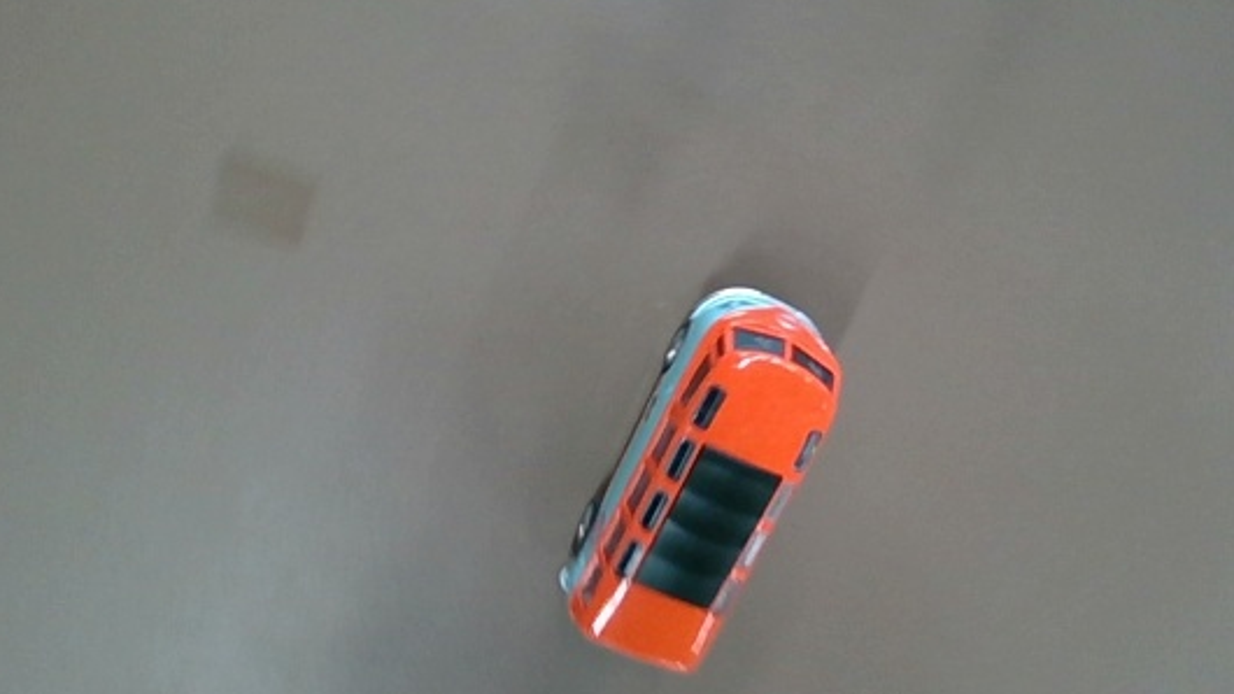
Query: Quick question, how long is the bus @ column 704, row 480? Roughly is fine. Tell me briefly.
Result: Somewhere around 12 cm.
Query: Find the depth of the bus @ column 704, row 480. Roughly is fine. Tell me briefly.
Result: It's about 27 cm away.
